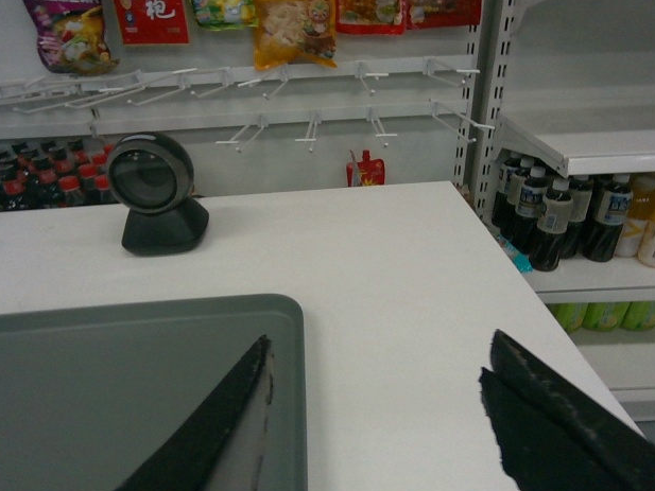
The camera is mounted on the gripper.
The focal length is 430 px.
Estimate the distance between the camera and the spot at 247,79.
[A] 0.979 m [B] 1.406 m [C] 0.475 m [D] 0.682 m

A

Distance from camera: which is greater, the spot at 382,292 or the spot at 225,106?
[A] the spot at 382,292 [B] the spot at 225,106

B

In terms of distance from the camera, by what margin does the spot at 362,163 exceed the spot at 224,286?
[A] 0.599 m [B] 0.850 m

A

